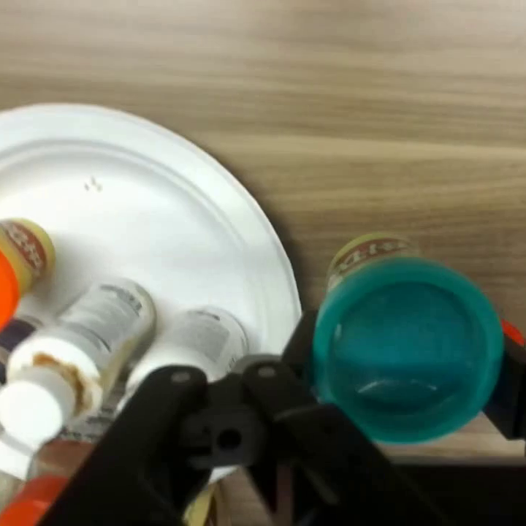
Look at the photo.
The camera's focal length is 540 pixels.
The length of the white bottle seen at x=67, y=362 is about 9.4 cm.
The distance from the camera to the white plate is 27.8 cm.
The estimated width of the teal lid is 5.1 cm.
The estimated width of the white bottle seen at x=67, y=362 is 3.7 cm.
The z-distance from the camera to the white bottle seen at x=67, y=362 is 22.0 cm.
